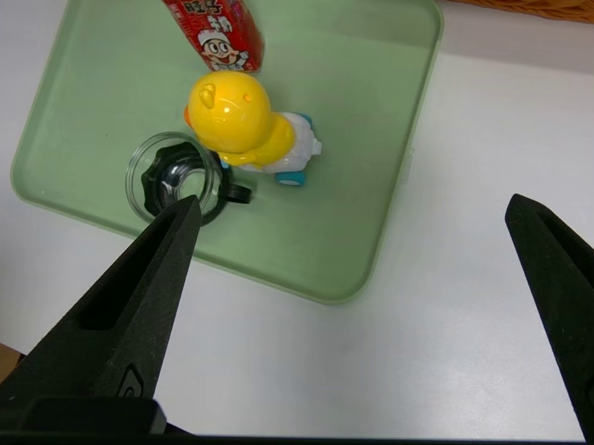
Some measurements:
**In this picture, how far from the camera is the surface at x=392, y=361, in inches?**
12.0 inches.

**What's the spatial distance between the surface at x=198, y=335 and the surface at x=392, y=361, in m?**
0.166 metres.

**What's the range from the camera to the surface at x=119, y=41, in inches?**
16.5 inches.

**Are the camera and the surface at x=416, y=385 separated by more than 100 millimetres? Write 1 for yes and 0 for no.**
1

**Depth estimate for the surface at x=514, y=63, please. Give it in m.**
0.311 metres.

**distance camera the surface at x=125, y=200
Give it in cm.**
39.1 centimetres.

